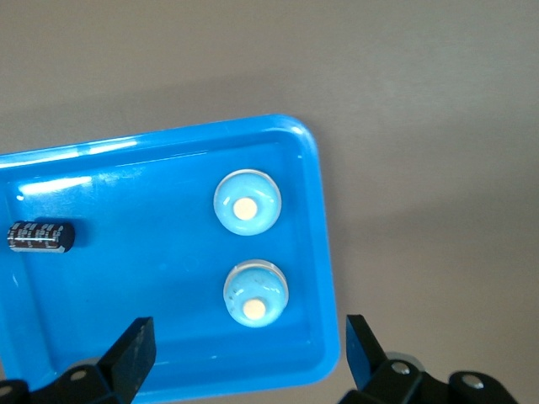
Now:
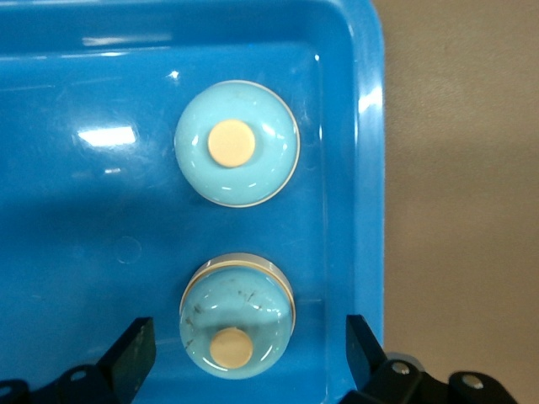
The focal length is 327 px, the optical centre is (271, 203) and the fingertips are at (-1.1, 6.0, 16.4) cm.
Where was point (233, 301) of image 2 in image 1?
[253, 285]
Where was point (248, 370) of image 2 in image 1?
[264, 321]
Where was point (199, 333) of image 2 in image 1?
[236, 303]
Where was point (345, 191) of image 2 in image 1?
[306, 225]
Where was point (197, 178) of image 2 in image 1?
[229, 225]
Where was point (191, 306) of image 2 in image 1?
[231, 290]
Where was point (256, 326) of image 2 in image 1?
[266, 298]
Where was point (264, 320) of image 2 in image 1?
[270, 294]
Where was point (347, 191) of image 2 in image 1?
[307, 225]
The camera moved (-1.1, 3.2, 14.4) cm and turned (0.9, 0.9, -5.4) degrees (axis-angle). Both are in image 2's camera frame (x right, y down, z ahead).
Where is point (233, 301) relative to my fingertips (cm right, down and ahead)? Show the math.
Match in image 1: (253, 285)
Lens distortion: small, but there's too little parallax to triangulate reliably
Estimated depth ≈ 15.4 cm
Right of the camera = (x - centre x) × depth / focal length = (233 - 271) × 15.4 / 327 = -1.8 cm
Down from the camera = (y - centre y) × depth / focal length = (301 - 203) × 15.4 / 327 = 4.6 cm
From the fingertips = (right, down, depth) - fingertips = (-1.8, 4.6, 15.4) - (-1.1, 6.0, 16.4) = (-0.7, -1.4, -1.0) cm
Between the fingers? maybe
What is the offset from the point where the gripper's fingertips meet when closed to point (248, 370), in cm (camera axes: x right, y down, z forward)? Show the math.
Match in image 1: (264, 321)
Lens distortion: small
Corrected for the turn = (264, 321) rotated by (-0.9, -0.9, 5.4) degrees = (247, 325)
Disparity in y = 325 - 370 = -45 px
Pixels from centre = 325 - 203 = 122 px
Depth = (focal length × move down - pixels from centre × move ahead) / disparity = (327 × 3.2 - 122 × 14.4) / (-45) = (1046.4 - 1756.8) / (-45) = -710.4 / (-45) = 15.8 cm
Right of the camera = (x - centre x) × depth / focal length = (248 - 271) × 15.8 / 327 = -1.1 cm
Down from the camera = (y - centre y) × depth / focal length = (370 - 203) × 15.8 / 327 = 8.1 cm
From the fingertips = (right, down, depth) - fingertips = (-1.1, 8.1, 15.8) - (-1.1, 6.0, 16.4) = (0.0, 2.1, -0.6) cm
Between the fingers? no
